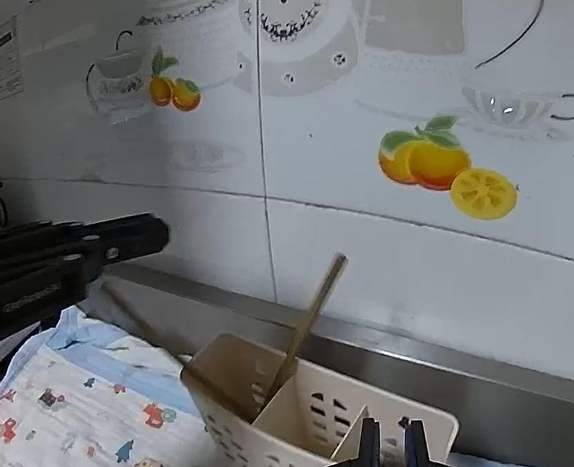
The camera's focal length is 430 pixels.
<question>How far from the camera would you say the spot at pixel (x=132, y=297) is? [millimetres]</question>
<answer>500</answer>
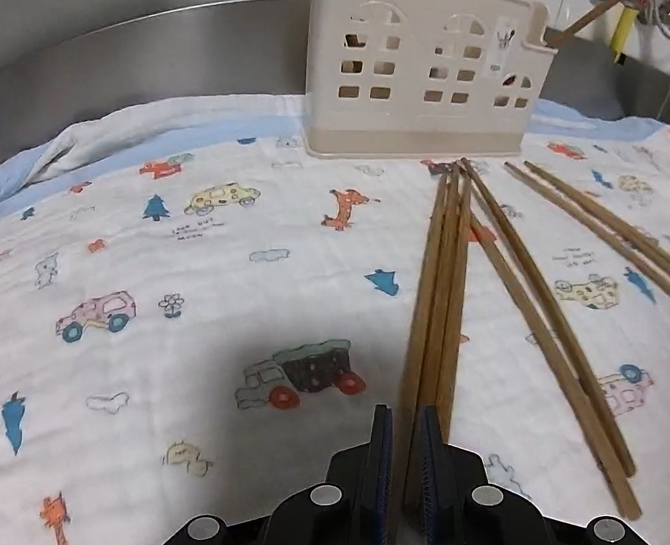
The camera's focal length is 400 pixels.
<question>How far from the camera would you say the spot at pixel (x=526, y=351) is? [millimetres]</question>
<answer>174</answer>
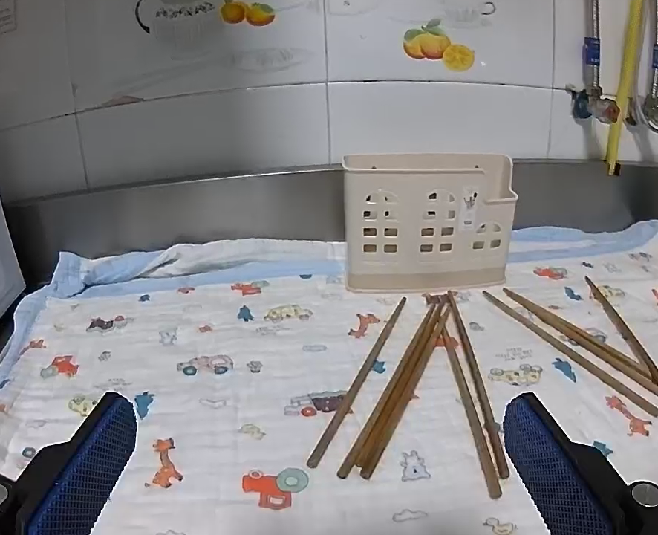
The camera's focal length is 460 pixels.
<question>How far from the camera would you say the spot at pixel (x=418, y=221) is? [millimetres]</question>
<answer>476</answer>
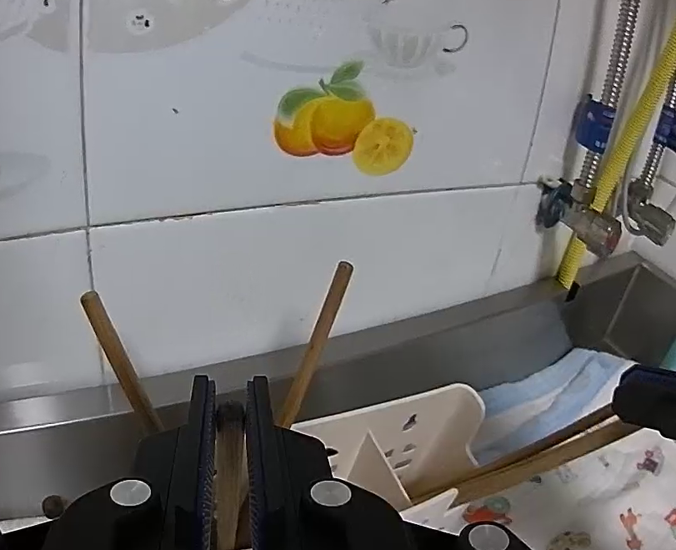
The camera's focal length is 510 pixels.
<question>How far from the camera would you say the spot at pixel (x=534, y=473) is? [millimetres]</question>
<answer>253</answer>
